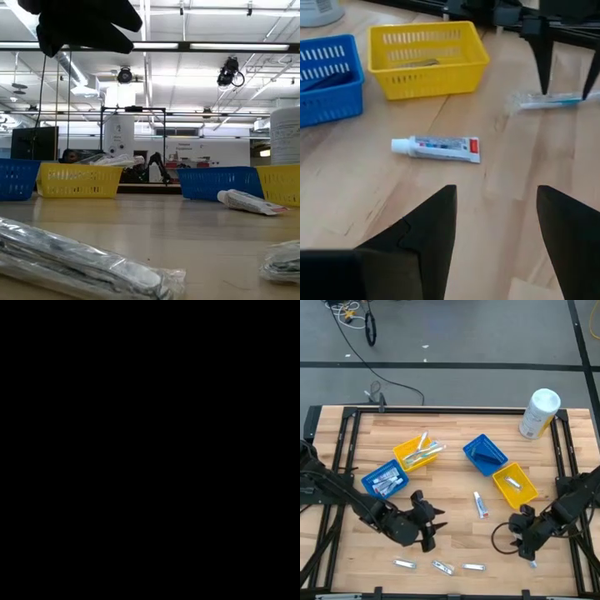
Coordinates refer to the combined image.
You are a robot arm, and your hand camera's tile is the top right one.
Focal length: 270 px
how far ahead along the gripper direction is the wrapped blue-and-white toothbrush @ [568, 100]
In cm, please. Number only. 29.1
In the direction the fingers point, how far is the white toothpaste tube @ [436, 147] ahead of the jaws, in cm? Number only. 19.0
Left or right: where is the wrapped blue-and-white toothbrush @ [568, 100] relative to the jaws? right
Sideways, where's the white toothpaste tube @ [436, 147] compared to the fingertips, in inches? 2.1 to the left
